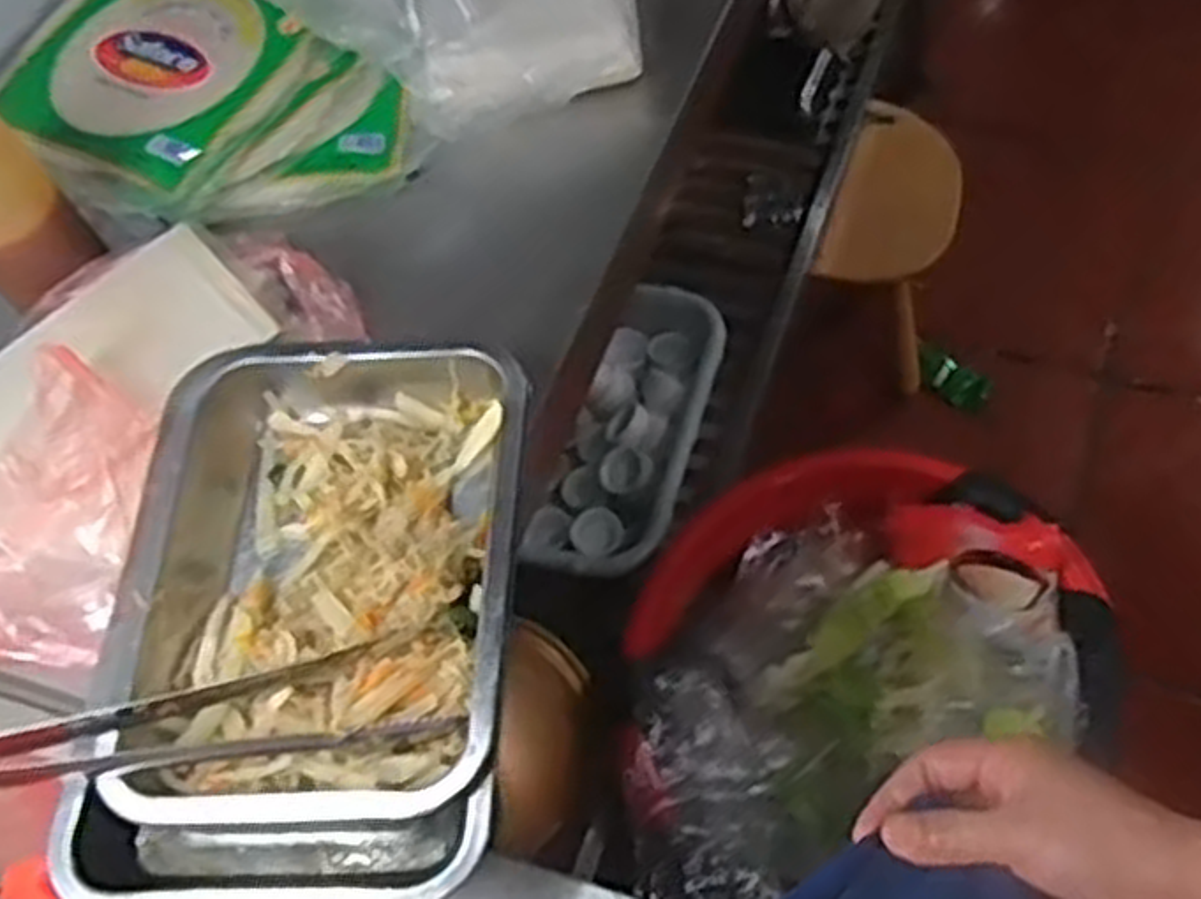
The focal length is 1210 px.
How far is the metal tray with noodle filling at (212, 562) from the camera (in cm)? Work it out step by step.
Opposite edges: (308, 344), (308, 822)
True size ≈ 25.3 cm
Apparent size = 822 − 344 = 478 px
Depth = focal length × true size ÷ apparent size = 1210 × 25.3 ÷ 478 = 64.0 cm
